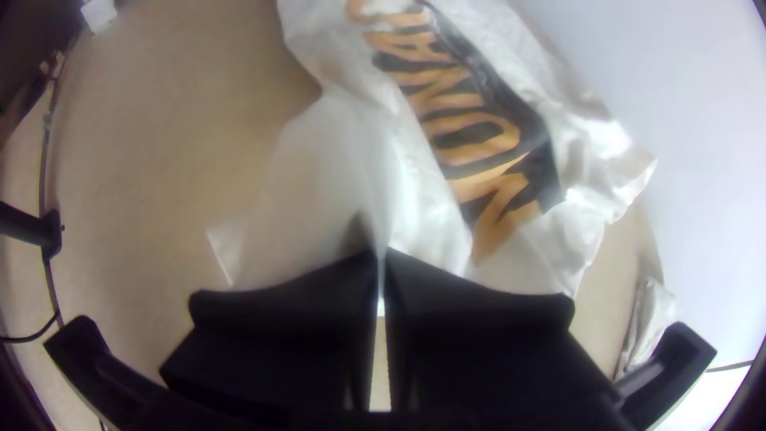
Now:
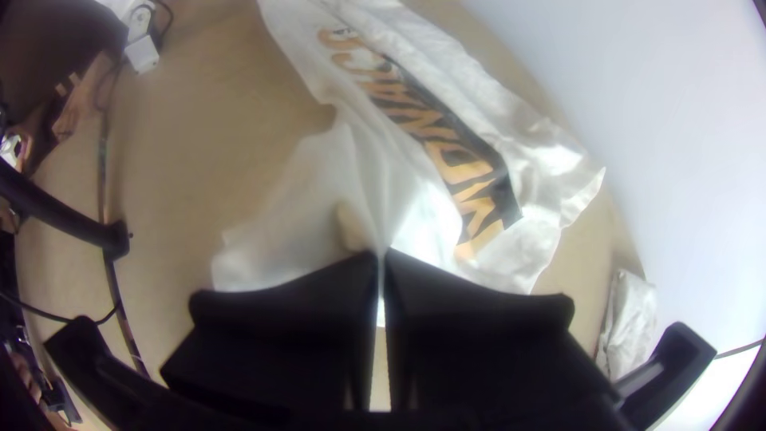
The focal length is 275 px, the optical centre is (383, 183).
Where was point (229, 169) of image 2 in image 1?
[169, 139]
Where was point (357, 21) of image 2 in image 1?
out of view
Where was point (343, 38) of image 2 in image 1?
out of view
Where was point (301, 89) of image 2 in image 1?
[272, 35]
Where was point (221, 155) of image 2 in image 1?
[163, 120]
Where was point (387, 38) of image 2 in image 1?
out of view
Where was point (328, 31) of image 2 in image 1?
out of view
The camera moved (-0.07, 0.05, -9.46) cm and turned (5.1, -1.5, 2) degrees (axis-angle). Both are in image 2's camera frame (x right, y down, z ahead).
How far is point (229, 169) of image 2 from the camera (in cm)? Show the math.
Same point in image 1: (169, 139)
Lens distortion: too large to triangulate
Estimated depth ≈ 28.0 cm
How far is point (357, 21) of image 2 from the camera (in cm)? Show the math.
Same point in image 1: out of view, so can't triangulate
Estimated depth ≈ 39.7 cm
